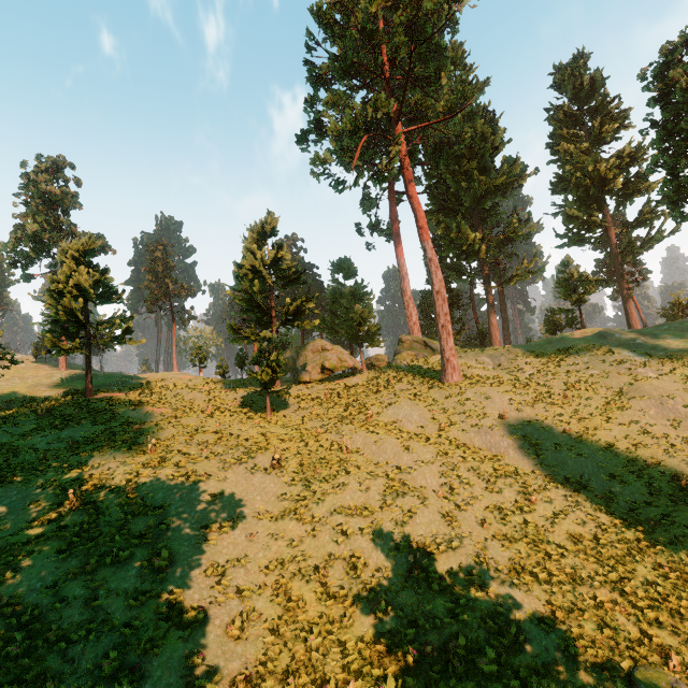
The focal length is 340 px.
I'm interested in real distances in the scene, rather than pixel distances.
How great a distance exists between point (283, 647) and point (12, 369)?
44011 millimetres

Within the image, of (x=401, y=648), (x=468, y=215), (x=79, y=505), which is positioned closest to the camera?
(x=401, y=648)

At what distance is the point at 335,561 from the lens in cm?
1270

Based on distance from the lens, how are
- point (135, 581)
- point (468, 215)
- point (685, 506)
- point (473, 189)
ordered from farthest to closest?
point (468, 215), point (473, 189), point (685, 506), point (135, 581)

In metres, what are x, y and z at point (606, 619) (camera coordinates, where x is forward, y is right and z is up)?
(10.67, 8.15, -8.55)

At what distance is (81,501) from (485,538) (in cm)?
1614

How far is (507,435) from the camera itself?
2084 centimetres

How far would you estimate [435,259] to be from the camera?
28.9m

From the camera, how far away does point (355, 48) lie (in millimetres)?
29000

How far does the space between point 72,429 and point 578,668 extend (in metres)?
24.9

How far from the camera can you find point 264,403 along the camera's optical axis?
2759 centimetres

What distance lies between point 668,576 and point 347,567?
38.1 ft

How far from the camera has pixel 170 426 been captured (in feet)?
67.5

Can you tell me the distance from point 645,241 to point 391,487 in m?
47.2

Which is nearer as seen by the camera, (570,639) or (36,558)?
(570,639)

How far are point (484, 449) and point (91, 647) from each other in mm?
18686

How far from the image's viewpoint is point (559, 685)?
9156mm

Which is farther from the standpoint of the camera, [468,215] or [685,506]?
[468,215]

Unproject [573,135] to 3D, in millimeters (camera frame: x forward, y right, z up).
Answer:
(46375, 30941, 28042)

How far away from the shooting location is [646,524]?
49.1 feet

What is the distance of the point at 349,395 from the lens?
2805cm

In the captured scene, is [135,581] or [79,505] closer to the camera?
[135,581]

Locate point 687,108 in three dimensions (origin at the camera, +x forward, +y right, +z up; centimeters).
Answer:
(2489, 2485, 1707)
